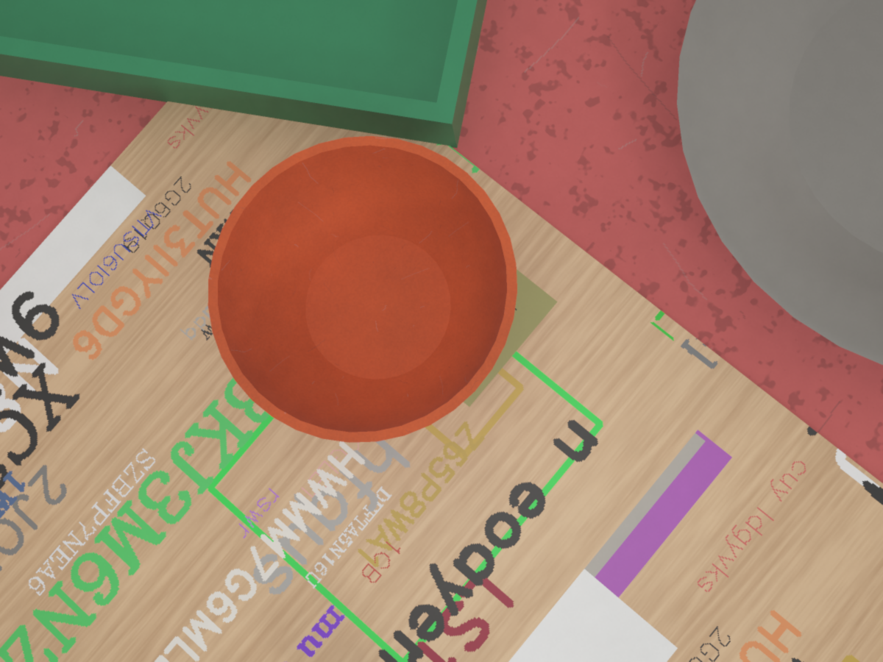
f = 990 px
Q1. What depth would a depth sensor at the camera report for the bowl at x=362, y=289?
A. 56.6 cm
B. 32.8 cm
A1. B.

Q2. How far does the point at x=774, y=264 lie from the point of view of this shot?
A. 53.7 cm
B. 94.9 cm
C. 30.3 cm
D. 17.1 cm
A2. C.

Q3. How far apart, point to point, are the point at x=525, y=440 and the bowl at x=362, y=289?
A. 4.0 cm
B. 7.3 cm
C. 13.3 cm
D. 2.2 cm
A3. B.

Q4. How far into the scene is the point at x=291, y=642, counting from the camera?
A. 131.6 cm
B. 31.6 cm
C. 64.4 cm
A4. B.

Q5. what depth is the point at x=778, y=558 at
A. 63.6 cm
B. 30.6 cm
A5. B.

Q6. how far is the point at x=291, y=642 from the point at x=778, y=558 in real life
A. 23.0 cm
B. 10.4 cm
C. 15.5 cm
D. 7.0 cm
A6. C.

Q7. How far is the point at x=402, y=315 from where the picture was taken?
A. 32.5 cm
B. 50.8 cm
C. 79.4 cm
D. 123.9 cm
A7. A.

